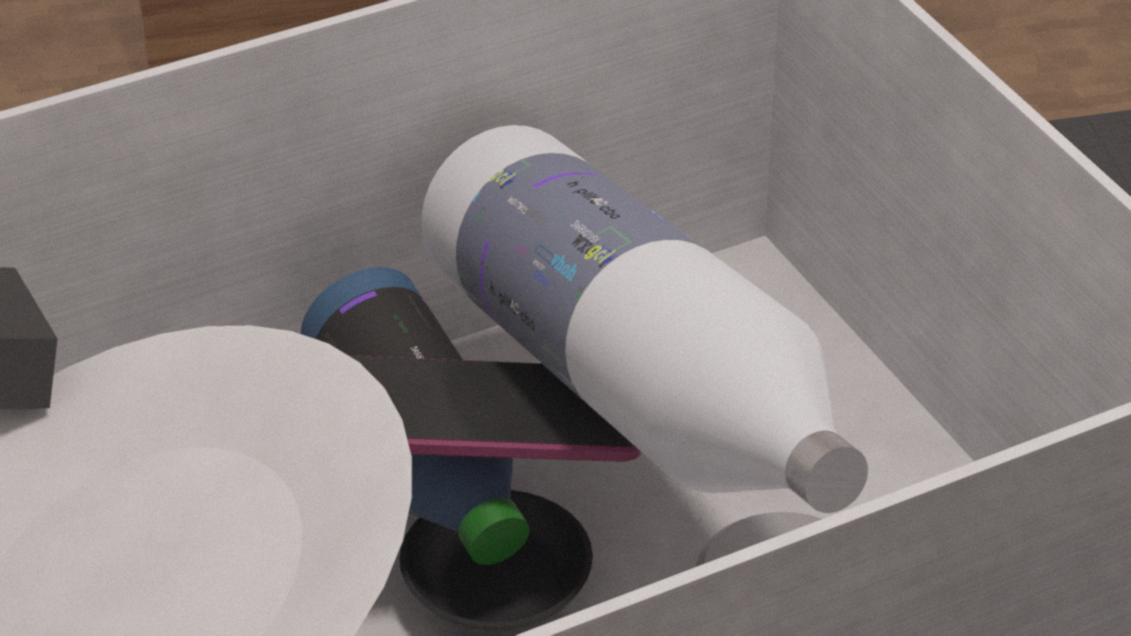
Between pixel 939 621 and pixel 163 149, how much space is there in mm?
433

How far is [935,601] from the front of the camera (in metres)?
1.097

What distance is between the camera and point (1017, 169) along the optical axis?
1.259m

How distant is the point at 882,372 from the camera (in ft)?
4.702

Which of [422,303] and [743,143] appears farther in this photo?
[743,143]

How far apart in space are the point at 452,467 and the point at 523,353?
0.183m

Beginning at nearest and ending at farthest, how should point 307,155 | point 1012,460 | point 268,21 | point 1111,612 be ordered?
point 1012,460 → point 1111,612 → point 307,155 → point 268,21

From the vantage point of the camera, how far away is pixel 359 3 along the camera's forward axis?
300.9cm

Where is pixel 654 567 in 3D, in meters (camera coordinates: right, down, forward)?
(0.043, 0.120, 1.325)

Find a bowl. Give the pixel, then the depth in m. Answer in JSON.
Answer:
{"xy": [505, 582], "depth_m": 1.312}

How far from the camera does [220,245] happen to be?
1.341 metres

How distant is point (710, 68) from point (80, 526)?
0.451 metres

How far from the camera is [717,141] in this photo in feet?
4.790

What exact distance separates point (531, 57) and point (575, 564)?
0.253 m

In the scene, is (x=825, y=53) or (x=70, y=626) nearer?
(x=70, y=626)

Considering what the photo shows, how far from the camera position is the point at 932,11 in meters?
3.197

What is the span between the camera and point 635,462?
4.533 ft

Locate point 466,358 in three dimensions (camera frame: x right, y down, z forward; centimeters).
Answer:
(-5.2, 2.1, 144.3)
